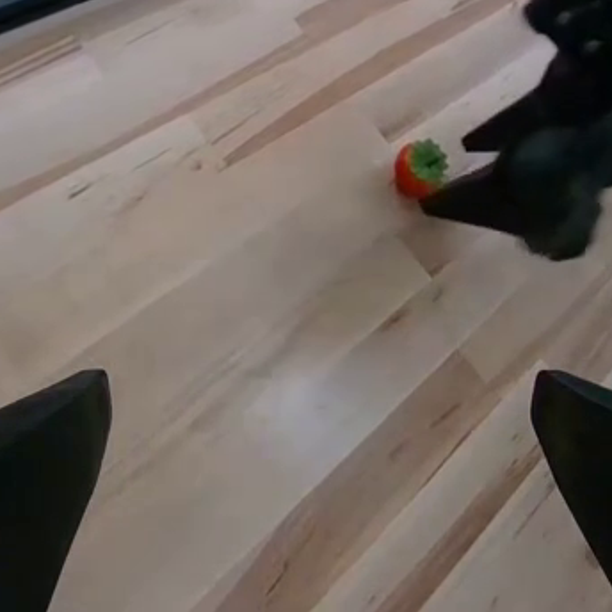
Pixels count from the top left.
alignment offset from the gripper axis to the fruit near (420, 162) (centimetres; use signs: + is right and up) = [8, 1]
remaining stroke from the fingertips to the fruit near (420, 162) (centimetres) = 28
